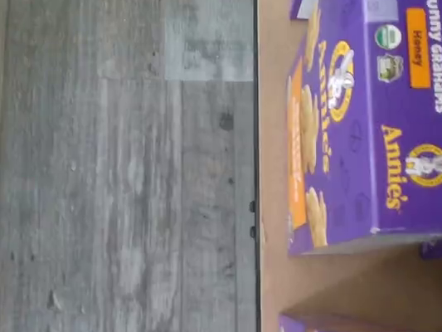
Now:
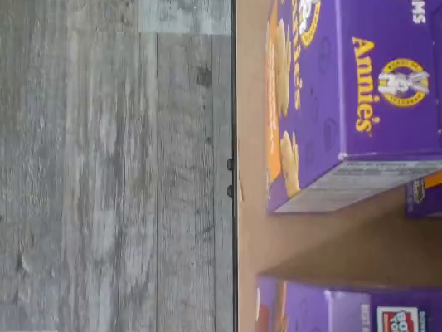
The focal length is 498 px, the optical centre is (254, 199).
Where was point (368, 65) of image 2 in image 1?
[396, 150]
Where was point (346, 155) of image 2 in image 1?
[378, 230]
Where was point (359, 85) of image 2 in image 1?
[389, 167]
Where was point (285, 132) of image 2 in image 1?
[311, 188]
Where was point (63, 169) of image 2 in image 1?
[93, 210]
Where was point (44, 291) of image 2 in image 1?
[74, 327]
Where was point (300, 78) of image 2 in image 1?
[329, 147]
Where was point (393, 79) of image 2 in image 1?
[418, 162]
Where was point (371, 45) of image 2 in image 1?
[398, 132]
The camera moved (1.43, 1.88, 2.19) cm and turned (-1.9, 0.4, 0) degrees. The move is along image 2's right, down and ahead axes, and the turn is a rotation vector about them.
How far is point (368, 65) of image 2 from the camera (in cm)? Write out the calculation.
In image 1: (396, 150)
Lens distortion: small
With the camera's turn undone = (396, 150) rotated by (1.9, -0.4, 0) degrees = (393, 133)
Parallax in y = 133 − 65 = 68 px
Pixels from centre = 133 − 199 = -66 px
Depth = (focal length × move down − pixels from centre × move ahead) / parallax = (498 × 1.88 − (-66) × 2.19) / 68 = (936.24 − (-144.54)) / 68 = 1080.78 / 68 = 15.9 cm
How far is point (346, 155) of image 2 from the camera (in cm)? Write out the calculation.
In image 1: (378, 230)
Lens distortion: small
With the camera's turn undone = (378, 230) rotated by (1.9, -0.4, 0) degrees = (374, 213)
Parallax in y = 213 − 155 = 58 px
Pixels from centre = 213 − 199 = 14 px
Depth = (focal length × move down − pixels from centre × move ahead) / parallax = (498 × 1.88 − 14 × 2.19) / 58 = (936.24 − 30.66) / 58 = 905.58 / 58 = 15.6 cm
